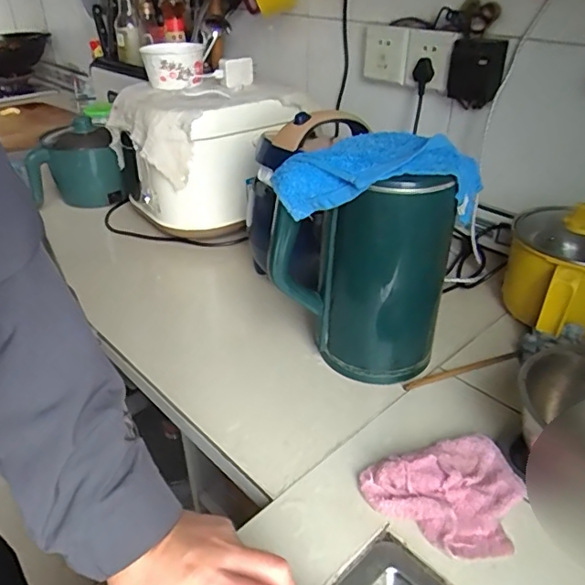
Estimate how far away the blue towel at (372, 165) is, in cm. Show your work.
Endpoints: (271, 177), (481, 181)
True span ≈ 22.0 cm
Span in the image = √((481 − 271)² + (181 − 177)²) = 210 px
Focal length ≈ 520 px
Distance = focal length × true span / span in the image = 520 × 22.0 / 210 = 54.5 cm
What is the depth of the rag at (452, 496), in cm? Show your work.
Endpoints: (359, 490), (526, 490)
True span ≈ 15.2 cm
Span in the image = 526 − 359 = 167 px
Distance = focal length × true span / span in the image = 520 × 15.2 / 167 = 47.3 cm
